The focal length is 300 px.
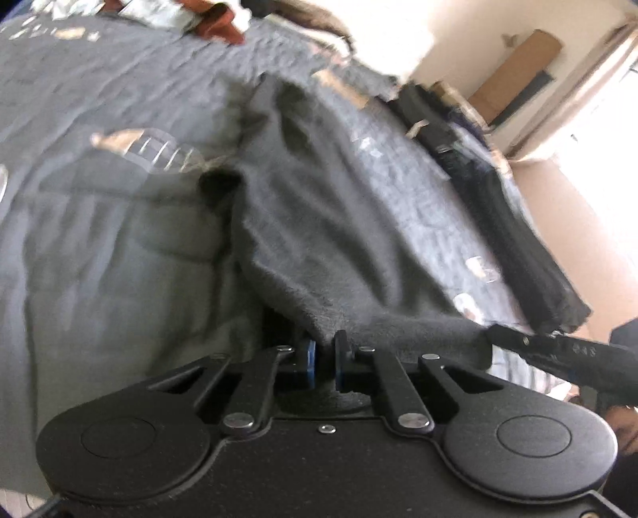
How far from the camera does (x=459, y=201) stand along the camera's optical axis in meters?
0.675

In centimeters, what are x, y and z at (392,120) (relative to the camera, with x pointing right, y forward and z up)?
(20.2, 82.6, 43.8)

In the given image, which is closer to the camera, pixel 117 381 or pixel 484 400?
pixel 484 400

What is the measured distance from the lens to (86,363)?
104 mm

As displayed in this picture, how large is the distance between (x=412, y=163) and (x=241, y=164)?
51.2cm

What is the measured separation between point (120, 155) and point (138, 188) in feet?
0.139

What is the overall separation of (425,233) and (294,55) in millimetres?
694

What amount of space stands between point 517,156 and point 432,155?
3.605 feet

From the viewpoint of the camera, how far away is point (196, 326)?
6.30 inches

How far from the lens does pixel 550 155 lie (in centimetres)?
134.0

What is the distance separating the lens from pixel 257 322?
7.42 inches

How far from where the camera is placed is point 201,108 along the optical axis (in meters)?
0.286

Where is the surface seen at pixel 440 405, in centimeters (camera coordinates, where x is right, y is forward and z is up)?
(3.2, 7.2, -4.0)

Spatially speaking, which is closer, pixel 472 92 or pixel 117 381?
pixel 117 381

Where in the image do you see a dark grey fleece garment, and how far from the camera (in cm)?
(319, 223), 23.7 cm

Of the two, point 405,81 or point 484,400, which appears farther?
point 405,81

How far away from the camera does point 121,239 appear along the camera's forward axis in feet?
0.495

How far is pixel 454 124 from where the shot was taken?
731mm
